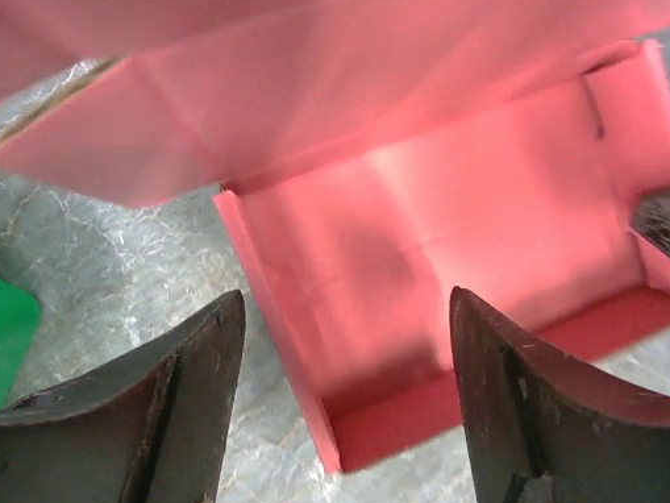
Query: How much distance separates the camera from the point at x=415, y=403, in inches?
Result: 6.4 inches
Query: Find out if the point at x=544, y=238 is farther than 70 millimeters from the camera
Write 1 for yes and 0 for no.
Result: 1
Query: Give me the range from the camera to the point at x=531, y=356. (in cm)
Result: 8.6 centimeters
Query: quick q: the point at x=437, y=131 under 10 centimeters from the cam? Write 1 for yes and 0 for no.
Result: 0
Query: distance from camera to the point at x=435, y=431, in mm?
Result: 149 millimeters
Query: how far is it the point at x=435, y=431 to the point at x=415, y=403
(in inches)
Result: 0.6 inches
